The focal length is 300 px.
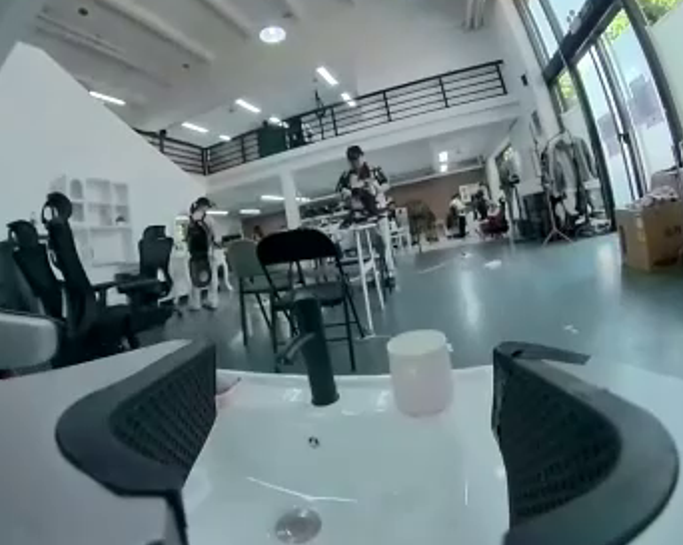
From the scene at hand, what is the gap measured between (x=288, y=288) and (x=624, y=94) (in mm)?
3833

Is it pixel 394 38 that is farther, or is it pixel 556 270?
pixel 394 38

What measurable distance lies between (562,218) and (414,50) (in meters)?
4.444

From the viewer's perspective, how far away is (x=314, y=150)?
5.823m

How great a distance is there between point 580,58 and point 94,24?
8.480 m

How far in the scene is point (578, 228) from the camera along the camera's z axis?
133.66 inches

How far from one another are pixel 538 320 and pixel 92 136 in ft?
16.154

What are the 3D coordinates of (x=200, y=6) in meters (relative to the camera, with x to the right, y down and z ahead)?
(-2.959, -5.118, 4.250)

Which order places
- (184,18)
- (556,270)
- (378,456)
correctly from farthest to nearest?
(184,18) > (556,270) > (378,456)

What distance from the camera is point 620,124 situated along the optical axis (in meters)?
2.318

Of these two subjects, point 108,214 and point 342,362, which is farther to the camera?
point 108,214

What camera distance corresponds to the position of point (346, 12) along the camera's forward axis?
4.976m

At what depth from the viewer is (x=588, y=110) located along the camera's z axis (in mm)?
2842

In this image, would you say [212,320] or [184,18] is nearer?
[212,320]

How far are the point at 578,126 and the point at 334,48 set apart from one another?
5079 mm

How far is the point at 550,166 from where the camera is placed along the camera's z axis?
339.2cm

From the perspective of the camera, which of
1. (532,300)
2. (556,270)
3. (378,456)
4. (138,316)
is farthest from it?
(556,270)

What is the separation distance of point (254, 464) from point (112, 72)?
340.05 inches

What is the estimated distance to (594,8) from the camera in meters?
1.762

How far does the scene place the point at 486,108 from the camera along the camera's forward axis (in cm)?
474.7

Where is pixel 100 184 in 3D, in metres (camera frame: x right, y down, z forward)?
(-3.043, -0.942, 3.133)

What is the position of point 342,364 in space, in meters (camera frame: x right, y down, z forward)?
(0.004, 0.503, 1.678)

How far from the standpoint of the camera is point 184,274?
12.717 ft
